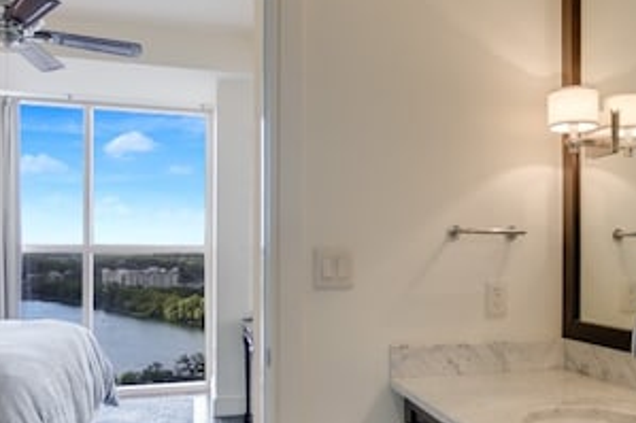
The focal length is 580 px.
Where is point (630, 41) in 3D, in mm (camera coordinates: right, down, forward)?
(950, -514, 1673)

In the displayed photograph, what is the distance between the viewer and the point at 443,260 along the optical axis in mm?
1814

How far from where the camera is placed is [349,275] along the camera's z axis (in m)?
1.75

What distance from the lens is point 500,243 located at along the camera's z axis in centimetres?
185

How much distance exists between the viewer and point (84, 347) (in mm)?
3854

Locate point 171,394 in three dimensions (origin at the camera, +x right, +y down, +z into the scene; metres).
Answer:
(-1.24, 1.60, 5.19)

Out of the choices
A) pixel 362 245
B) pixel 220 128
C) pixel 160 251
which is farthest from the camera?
pixel 160 251

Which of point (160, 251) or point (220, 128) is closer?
point (220, 128)

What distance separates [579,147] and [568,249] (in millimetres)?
339

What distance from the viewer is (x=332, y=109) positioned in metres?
1.76

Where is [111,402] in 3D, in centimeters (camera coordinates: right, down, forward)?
(-149, 143, 449)

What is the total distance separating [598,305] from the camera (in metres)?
1.75

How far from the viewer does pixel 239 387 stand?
440 cm

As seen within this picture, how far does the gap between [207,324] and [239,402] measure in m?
0.99

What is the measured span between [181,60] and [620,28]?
3044 millimetres

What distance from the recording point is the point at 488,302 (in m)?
1.83

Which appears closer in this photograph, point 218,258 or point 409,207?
point 409,207

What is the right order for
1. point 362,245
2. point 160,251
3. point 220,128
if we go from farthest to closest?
point 160,251, point 220,128, point 362,245

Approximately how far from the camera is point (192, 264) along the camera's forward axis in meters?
5.38

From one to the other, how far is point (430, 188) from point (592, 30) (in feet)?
2.42

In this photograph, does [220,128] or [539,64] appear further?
[220,128]

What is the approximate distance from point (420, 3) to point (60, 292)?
440cm

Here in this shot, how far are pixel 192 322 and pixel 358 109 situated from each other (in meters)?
4.01
